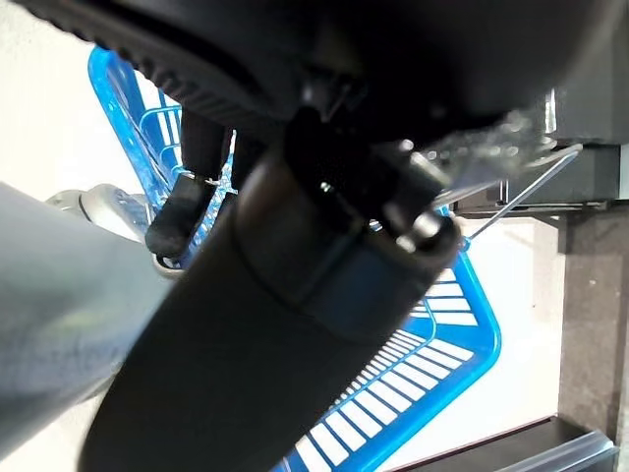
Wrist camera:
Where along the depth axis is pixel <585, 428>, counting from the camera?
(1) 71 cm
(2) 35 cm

1

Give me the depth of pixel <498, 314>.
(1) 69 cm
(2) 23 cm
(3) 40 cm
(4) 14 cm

1

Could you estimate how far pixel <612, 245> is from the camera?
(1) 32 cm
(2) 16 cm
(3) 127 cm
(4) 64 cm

4

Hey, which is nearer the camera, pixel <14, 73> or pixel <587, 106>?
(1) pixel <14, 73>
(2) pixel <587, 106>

1

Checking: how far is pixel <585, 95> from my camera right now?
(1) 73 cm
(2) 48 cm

2

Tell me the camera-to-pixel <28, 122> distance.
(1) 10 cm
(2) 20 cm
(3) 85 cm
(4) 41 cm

4

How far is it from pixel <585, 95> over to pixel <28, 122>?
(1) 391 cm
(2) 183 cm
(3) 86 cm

3

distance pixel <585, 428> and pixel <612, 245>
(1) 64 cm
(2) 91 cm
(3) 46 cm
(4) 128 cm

3

